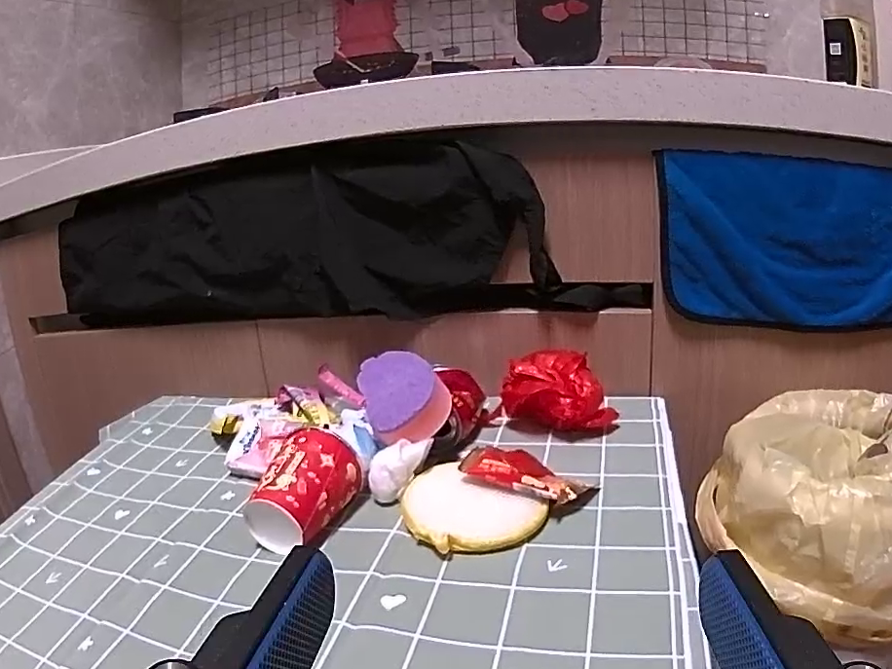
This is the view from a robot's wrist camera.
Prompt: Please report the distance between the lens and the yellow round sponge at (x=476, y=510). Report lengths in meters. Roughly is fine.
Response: Close to 0.41 meters.

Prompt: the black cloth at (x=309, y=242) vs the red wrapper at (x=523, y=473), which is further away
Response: It would be the black cloth.

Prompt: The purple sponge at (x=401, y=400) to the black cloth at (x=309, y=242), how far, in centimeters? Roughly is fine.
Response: It comes to 23 centimeters.

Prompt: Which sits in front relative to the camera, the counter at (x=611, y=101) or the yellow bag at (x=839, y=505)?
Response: Looks like the yellow bag.

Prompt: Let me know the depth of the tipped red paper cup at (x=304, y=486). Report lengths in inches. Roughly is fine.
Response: The tipped red paper cup at (x=304, y=486) sits about 15 inches away.

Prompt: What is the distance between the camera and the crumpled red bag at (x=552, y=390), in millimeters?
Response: Depth: 512 millimeters.

